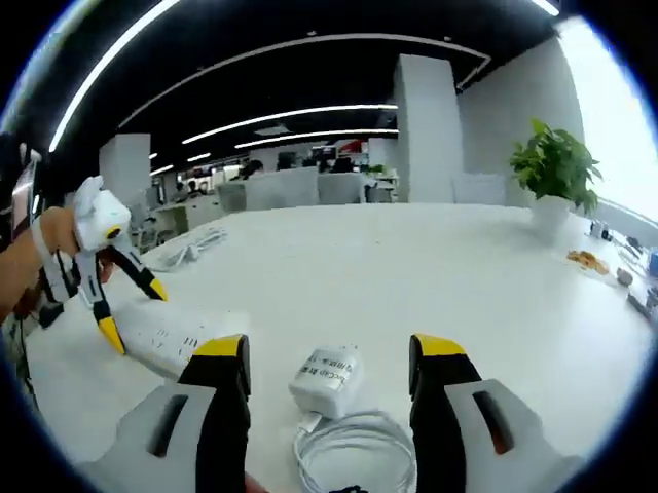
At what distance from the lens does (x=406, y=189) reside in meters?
2.527

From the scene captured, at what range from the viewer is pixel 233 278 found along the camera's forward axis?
339mm

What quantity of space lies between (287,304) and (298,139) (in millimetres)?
5374

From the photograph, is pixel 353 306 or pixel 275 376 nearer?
pixel 275 376

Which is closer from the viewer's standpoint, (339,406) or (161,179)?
(339,406)

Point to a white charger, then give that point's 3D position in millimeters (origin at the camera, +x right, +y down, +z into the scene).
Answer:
(327, 378), at (0, 81, 115)

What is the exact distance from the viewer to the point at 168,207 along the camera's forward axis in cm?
267.0

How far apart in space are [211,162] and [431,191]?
487.2cm

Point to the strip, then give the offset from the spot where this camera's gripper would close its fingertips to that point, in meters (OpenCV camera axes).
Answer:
[170, 339], offset (-0.164, 0.035, 0.027)

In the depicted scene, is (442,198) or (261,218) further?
(442,198)

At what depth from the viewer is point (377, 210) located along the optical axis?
830 mm

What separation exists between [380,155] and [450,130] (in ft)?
9.338

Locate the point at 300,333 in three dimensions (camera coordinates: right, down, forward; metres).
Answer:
(-0.028, 0.089, 0.208)

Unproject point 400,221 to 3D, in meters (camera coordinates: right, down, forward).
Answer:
(0.218, -0.074, 0.631)

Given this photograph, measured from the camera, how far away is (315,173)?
1.153 meters

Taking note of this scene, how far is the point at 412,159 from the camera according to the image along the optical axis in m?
2.301

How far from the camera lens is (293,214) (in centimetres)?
87.3

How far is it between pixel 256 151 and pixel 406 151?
377.8 centimetres

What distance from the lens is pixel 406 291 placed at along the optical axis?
265mm
